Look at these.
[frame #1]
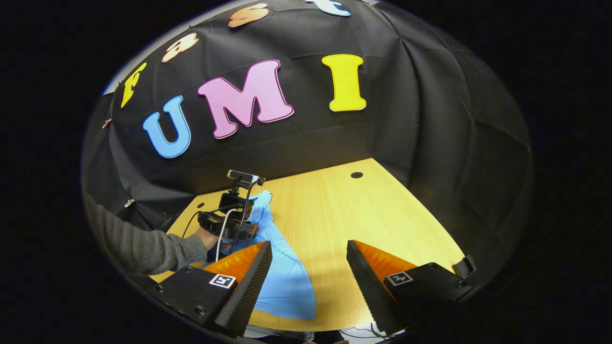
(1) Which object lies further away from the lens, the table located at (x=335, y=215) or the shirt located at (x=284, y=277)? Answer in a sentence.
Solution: Between the table located at (x=335, y=215) and the shirt located at (x=284, y=277), the object deeper in the scene is the table.
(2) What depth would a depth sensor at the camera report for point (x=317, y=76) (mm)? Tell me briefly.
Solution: The camera depth at point (x=317, y=76) is 485 mm.
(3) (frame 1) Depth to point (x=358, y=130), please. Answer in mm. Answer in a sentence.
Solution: Seen from the camera, point (x=358, y=130) lies at a depth of 648 mm.
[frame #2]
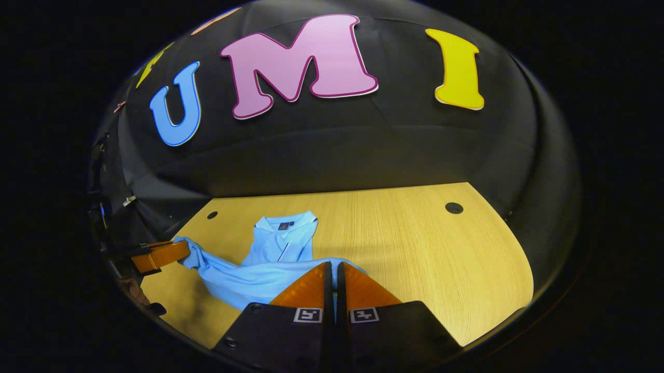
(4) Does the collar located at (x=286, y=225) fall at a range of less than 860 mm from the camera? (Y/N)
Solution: Y
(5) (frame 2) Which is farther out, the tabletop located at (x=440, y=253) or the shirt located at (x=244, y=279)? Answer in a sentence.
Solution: In terms of distance to the camera, between the tabletop located at (x=440, y=253) and the shirt located at (x=244, y=279) the larger belongs to the tabletop.
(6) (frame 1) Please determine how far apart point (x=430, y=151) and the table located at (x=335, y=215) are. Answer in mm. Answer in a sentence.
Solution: The distance from point (x=430, y=151) to the table located at (x=335, y=215) is 562 mm.
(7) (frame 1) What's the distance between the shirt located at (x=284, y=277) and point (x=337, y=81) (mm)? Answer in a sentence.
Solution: The 3D distance between the shirt located at (x=284, y=277) and point (x=337, y=81) comes to 744 mm.
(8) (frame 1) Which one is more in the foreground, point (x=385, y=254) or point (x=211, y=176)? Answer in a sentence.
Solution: In the comparison between point (x=385, y=254) and point (x=211, y=176), the closer to the camera is point (x=385, y=254).
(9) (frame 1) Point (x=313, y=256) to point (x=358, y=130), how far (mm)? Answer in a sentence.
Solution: Taking depth into account, point (x=313, y=256) and point (x=358, y=130) are 604 mm apart.
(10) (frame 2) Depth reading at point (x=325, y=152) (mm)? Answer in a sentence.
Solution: Relative to the camera, point (x=325, y=152) sits at a depth of 430 mm.
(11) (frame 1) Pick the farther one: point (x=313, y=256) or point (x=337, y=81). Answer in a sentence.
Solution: Between point (x=313, y=256) and point (x=337, y=81), the object deeper in the scene is point (x=337, y=81).
